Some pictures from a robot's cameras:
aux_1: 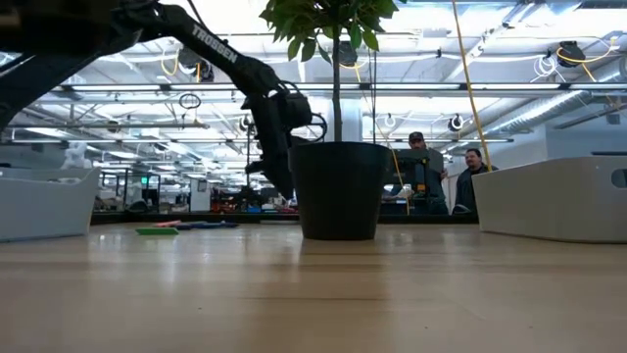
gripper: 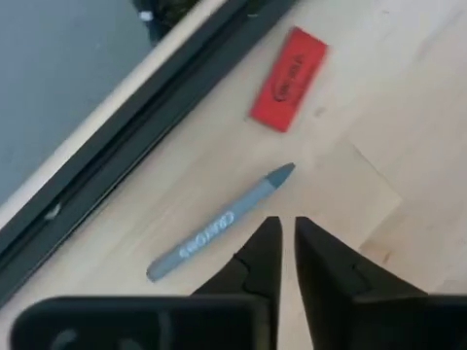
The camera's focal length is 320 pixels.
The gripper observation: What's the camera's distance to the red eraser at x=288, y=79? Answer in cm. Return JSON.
{"answer_cm": 14.9}
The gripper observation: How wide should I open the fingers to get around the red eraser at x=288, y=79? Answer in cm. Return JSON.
{"answer_cm": 1.9}
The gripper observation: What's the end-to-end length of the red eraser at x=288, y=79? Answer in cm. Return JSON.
{"answer_cm": 4.7}
